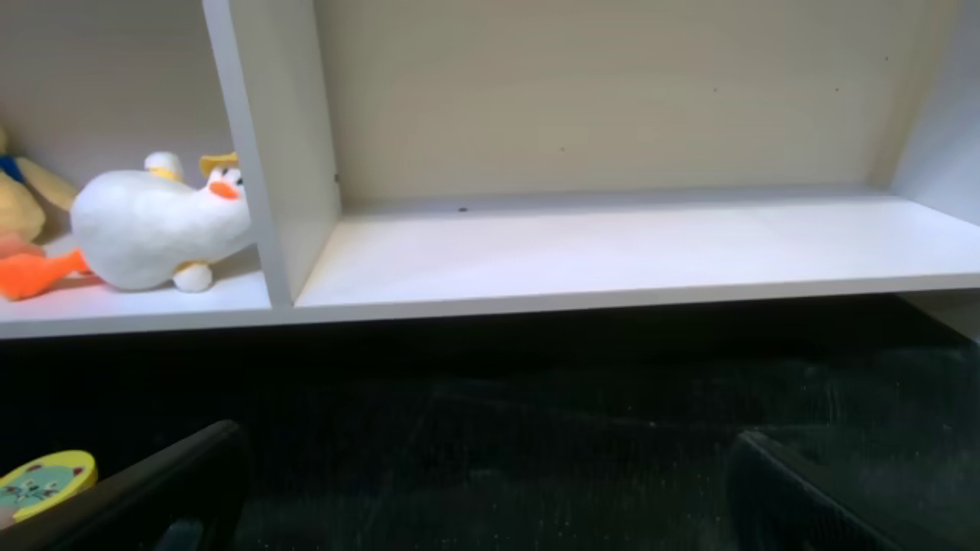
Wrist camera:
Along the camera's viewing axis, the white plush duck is 30.2 centimetres out.
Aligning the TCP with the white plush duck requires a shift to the left.
